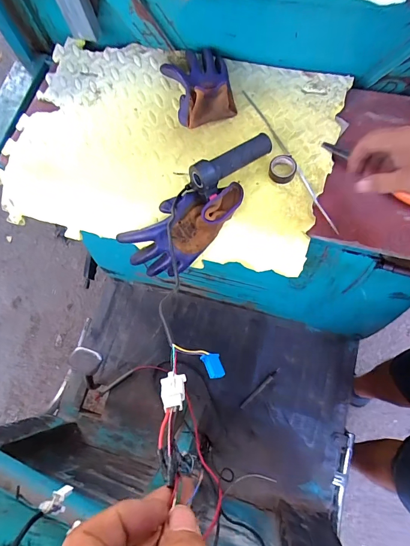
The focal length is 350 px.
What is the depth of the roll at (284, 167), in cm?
57.7
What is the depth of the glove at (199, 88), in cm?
62.2
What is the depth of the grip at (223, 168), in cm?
56.9
